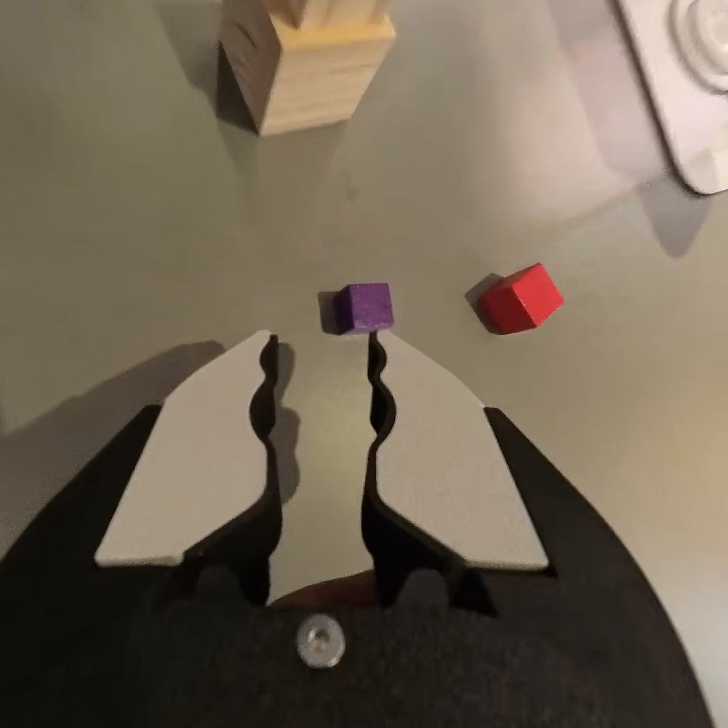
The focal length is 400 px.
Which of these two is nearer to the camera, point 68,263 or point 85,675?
point 85,675

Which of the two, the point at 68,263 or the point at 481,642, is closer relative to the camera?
the point at 481,642

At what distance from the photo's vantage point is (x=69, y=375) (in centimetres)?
14.6

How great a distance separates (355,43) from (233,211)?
0.082 meters

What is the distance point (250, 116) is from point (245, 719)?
21.8 centimetres

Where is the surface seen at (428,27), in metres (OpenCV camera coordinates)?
(0.035, -0.194, 0.235)

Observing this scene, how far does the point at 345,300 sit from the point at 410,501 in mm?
122

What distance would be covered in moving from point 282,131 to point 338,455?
0.526ft

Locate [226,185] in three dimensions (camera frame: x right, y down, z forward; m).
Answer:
(-0.065, -0.083, 0.179)

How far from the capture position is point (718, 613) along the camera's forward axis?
279 mm

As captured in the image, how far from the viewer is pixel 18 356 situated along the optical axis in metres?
0.139

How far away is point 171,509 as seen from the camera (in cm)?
6.6

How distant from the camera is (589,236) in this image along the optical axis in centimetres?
26.9

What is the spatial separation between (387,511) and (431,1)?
0.293 meters

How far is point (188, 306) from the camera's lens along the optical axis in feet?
0.547

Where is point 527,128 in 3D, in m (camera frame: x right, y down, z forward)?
(0.099, -0.146, 0.258)

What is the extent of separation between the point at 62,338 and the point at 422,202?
7.30 inches

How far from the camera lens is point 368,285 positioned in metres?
0.181

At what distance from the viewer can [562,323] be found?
0.252 meters

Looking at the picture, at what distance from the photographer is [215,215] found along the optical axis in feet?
0.576
